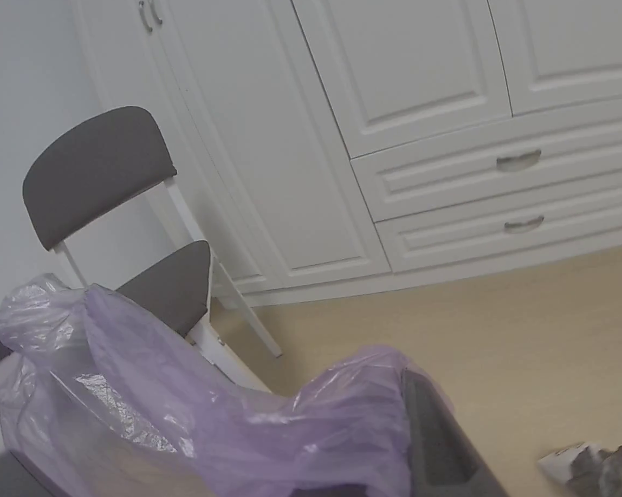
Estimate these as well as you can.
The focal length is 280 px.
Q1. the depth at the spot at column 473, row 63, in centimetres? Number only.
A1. 44.2

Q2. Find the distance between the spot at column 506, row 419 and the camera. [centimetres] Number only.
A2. 39.8

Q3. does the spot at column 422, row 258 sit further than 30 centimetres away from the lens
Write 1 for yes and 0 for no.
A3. 1

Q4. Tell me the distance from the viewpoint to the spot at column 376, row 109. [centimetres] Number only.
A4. 57.8

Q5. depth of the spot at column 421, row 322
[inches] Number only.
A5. 28.1

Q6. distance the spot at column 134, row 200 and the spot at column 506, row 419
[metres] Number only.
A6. 1.407

